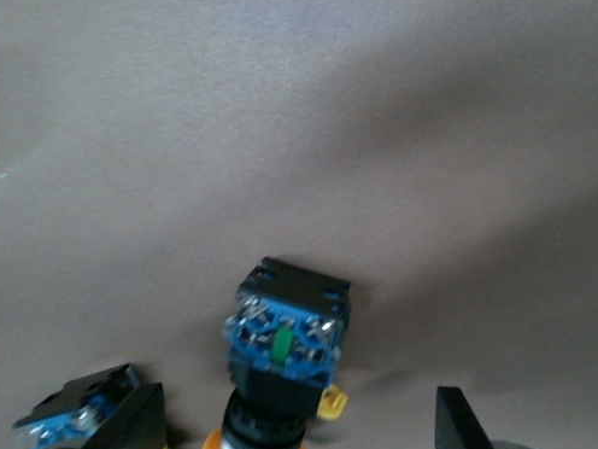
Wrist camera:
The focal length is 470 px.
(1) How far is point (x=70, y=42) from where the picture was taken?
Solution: It's roughly 0.157 meters from the lens.
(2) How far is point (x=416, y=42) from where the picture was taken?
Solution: It's roughly 0.134 meters from the lens.
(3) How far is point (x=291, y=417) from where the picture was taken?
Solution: It's roughly 0.151 meters from the lens.
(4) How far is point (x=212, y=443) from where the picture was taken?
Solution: It's roughly 0.166 meters from the lens.
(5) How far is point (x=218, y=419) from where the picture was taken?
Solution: It's roughly 0.192 meters from the lens.
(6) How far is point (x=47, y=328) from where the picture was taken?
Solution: It's roughly 0.195 meters from the lens.
